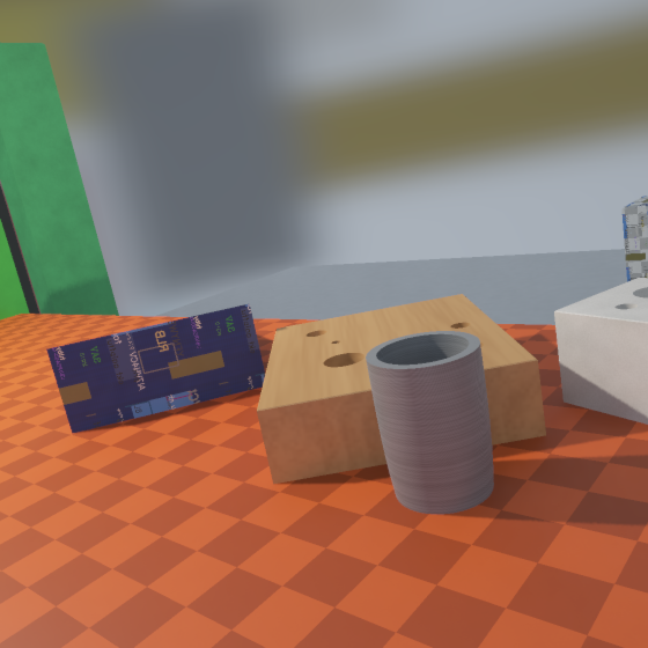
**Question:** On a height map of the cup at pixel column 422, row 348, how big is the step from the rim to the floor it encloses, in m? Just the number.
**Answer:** 0.058

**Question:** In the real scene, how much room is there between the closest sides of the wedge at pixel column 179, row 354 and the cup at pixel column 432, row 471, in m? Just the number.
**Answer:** 0.173

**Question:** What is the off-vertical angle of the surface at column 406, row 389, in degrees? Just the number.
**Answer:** 0

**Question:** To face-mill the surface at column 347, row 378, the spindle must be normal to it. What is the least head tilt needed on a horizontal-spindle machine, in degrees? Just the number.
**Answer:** 90

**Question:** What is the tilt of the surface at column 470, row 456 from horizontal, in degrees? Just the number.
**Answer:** 87

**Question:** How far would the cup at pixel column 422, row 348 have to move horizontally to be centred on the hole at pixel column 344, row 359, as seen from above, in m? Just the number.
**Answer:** 0.087

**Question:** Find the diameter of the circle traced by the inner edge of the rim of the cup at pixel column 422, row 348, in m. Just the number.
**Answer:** 0.037

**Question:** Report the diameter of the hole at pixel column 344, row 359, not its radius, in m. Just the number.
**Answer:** 0.022

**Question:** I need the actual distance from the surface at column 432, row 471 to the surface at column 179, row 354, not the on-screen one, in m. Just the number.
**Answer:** 0.229

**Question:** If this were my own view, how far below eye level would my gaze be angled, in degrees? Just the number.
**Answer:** 14

